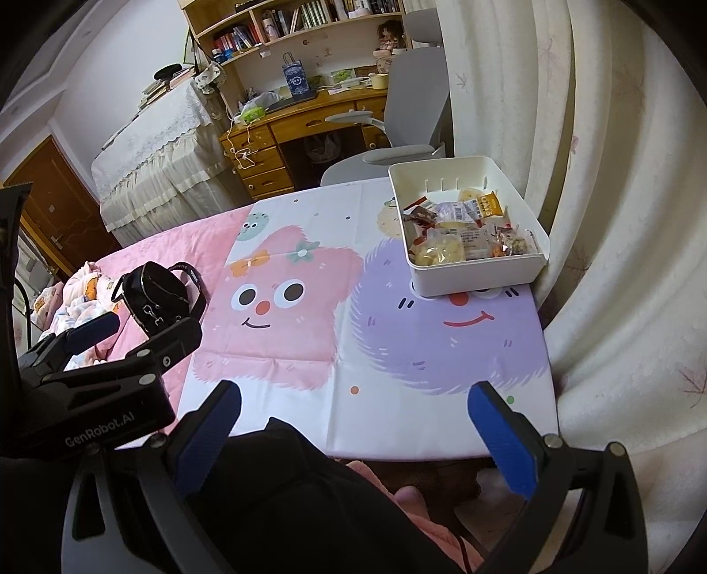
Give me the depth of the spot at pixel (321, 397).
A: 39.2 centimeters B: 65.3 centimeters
A
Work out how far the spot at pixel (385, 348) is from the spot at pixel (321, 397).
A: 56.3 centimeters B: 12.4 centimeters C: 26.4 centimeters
B
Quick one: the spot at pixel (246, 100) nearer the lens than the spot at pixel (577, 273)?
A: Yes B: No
B
